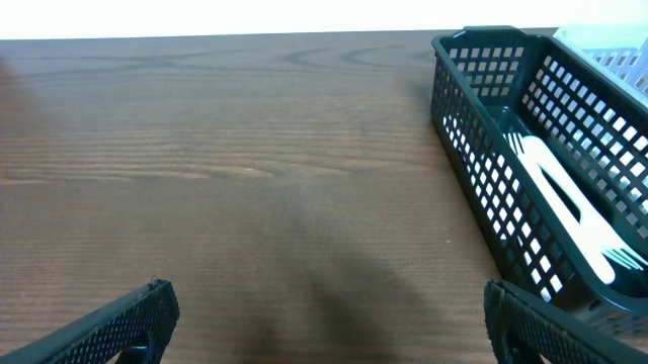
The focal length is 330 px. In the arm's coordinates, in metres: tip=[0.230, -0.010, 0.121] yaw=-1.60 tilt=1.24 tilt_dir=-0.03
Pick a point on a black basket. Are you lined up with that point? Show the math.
Black basket: at (486, 152)
Going straight down, the gripper lands: below the image
Gap right in the image: about 0.122 m
Gap up in the image: about 0.148 m
Image right, in the arm's axes = (cos(yaw), sin(yaw)) = (cos(-1.60), sin(-1.60)) = (-0.029, -1.000)
Image up, in the arm's axes = (-sin(yaw), cos(yaw)) = (1.000, -0.029)
Move = gap right * image right + gap up * image up = 0.122 * (-0.029, -1.000) + 0.148 * (1.000, -0.029) = (0.144, -0.126) m
New position = tip + move = (0.230, -0.010) + (0.144, -0.126) = (0.374, -0.136) m
Distance to move = sqrt(0.144^2 + (-0.126)^2) = 0.191 m
Lined up (within 0.02 m)? 0.191 >= 0.02, so no
